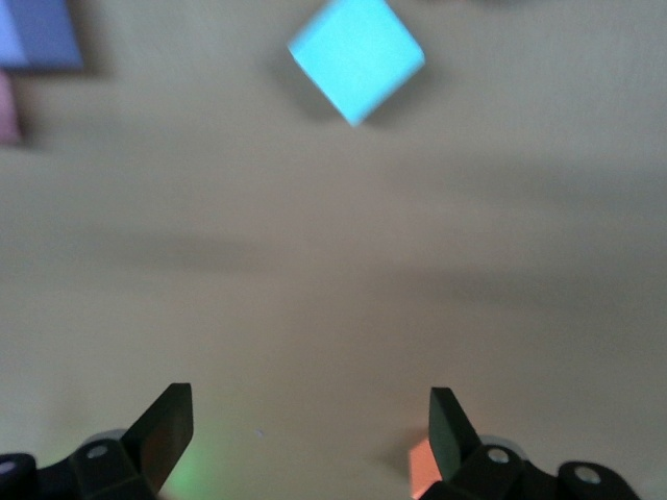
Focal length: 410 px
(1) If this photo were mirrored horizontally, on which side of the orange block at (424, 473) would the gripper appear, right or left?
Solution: Right.
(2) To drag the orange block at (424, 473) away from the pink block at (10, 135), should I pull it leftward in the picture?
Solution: No.
